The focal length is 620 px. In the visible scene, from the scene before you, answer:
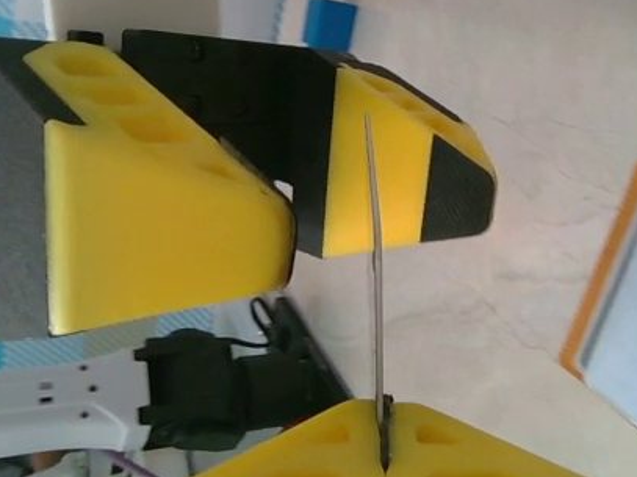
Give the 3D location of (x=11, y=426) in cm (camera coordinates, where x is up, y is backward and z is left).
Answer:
(-12.3, -43.1, 20.1)

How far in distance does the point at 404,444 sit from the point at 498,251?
0.900 ft

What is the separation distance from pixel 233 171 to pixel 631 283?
0.655 ft

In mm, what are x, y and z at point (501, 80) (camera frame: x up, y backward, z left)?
(88, -332, -102)

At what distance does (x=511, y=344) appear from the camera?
0.33m

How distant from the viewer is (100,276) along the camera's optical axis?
10.0cm

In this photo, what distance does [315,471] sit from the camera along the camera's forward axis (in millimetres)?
72

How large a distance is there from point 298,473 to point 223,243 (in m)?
0.04

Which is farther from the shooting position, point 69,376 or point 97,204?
point 69,376

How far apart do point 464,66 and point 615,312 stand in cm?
18.1

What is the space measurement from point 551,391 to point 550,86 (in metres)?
0.15

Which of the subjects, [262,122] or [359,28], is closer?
[262,122]

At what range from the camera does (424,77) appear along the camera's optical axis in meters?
0.40

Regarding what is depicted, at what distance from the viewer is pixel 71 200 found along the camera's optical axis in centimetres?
9.6

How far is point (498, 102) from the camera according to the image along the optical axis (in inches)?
13.17

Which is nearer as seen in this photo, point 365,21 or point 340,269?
point 365,21

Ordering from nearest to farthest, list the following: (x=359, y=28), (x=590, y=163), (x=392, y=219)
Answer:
(x=392, y=219) < (x=590, y=163) < (x=359, y=28)

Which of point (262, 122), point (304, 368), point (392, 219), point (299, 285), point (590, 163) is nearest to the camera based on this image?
point (392, 219)

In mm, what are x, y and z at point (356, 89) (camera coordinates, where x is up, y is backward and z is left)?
(41, -168, -11)

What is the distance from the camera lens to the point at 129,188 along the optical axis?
96mm

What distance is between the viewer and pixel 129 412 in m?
0.46

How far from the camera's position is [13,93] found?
0.10 meters

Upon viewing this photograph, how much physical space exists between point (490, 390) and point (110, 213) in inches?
11.42
